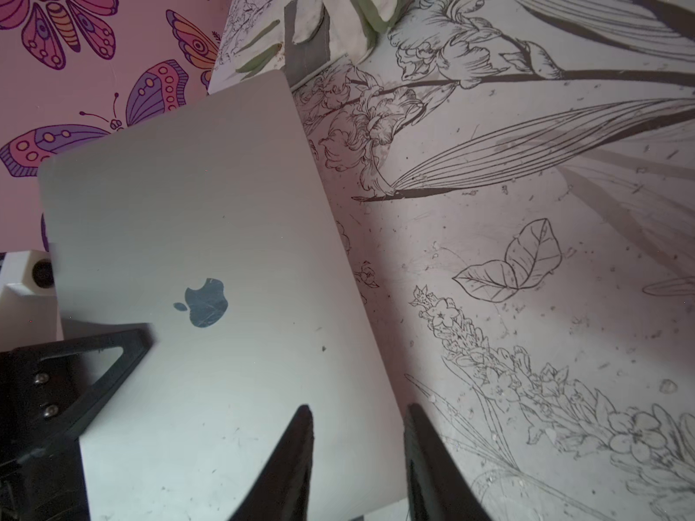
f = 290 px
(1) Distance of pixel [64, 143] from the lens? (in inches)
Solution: 18.9 in.
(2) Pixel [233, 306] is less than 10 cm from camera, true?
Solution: Nope.
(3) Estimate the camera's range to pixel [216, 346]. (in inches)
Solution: 8.4 in.
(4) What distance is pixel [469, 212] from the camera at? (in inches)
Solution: 7.9 in.
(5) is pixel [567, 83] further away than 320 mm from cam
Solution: Nope.
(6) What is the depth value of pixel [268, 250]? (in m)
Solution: 0.219 m.
